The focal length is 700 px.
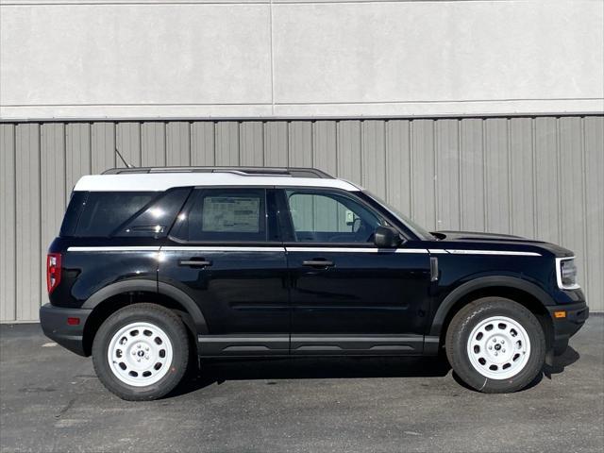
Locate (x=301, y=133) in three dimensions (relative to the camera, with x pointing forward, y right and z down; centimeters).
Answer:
(966, -1, -129)

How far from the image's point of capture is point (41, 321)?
5.97 m

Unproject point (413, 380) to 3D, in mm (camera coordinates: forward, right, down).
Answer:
(6445, 1037, 1431)

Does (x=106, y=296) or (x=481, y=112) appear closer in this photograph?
(x=106, y=296)

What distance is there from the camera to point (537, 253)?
19.8 feet

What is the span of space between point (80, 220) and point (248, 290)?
1.56 m

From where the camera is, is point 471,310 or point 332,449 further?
point 471,310

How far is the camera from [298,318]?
19.3 feet

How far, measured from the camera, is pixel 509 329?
594 cm

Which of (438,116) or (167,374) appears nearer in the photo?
(167,374)

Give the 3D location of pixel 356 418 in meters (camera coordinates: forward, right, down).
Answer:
(5.31, 0.41, 1.47)

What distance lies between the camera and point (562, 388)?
614cm

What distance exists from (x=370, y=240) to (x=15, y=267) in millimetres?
5690

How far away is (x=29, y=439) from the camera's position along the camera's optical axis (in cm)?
493

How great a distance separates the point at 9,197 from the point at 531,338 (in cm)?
708

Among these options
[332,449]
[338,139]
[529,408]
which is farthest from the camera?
[338,139]

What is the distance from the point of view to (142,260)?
582cm

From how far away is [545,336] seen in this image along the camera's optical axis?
6129mm

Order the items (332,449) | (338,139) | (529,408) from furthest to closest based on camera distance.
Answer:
(338,139) > (529,408) > (332,449)

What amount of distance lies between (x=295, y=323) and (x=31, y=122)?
223 inches

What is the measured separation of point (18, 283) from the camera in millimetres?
9484

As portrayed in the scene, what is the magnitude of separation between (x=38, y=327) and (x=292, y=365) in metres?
4.12

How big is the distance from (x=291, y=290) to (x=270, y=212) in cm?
69
